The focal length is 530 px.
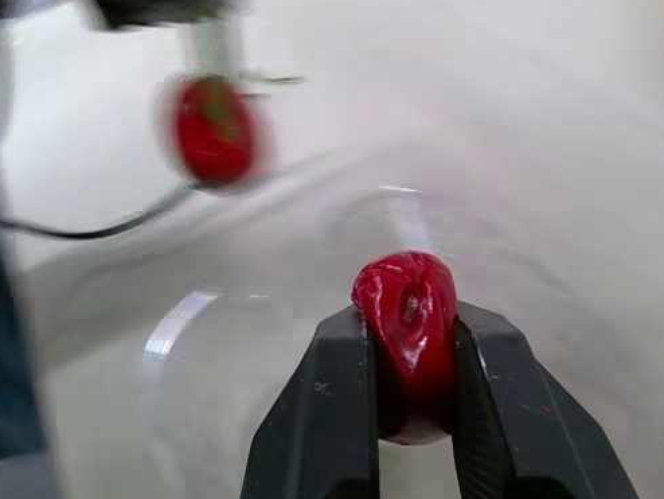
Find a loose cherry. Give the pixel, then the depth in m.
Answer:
(407, 324), 0.081 m

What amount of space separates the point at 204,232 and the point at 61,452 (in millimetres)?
147

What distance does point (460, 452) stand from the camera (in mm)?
76

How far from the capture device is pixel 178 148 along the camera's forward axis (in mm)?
144

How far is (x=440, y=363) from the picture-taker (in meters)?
0.08

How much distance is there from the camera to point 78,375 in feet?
0.98

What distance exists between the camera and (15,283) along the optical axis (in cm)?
35.7

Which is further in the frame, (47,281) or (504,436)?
(47,281)

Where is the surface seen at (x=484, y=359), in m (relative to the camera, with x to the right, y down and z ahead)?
(0.021, 0.015, 0.070)

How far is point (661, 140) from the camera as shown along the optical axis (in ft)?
1.01

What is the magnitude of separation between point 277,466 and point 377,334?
0.03 m

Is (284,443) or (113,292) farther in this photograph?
(113,292)

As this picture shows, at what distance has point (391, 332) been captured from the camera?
8.0 centimetres

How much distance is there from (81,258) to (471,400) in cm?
33.6

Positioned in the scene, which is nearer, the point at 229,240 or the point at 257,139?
the point at 257,139

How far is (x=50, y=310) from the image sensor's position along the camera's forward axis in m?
0.33

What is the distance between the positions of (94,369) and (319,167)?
0.18 meters

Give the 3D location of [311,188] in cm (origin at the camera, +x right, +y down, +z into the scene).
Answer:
(-1.3, -3.9, 34.7)
